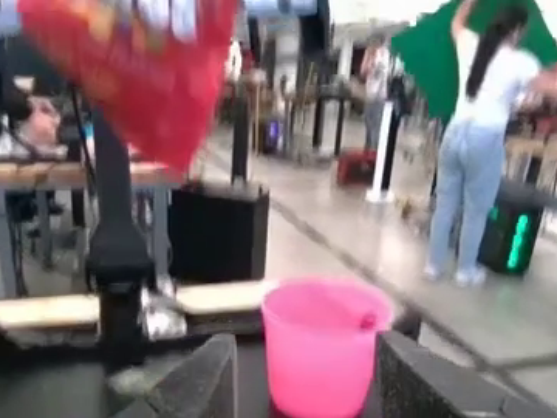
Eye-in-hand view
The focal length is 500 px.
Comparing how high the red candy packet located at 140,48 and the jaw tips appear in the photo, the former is higher.
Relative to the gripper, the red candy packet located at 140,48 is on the left.
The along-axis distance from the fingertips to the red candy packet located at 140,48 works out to 1.5 inches.
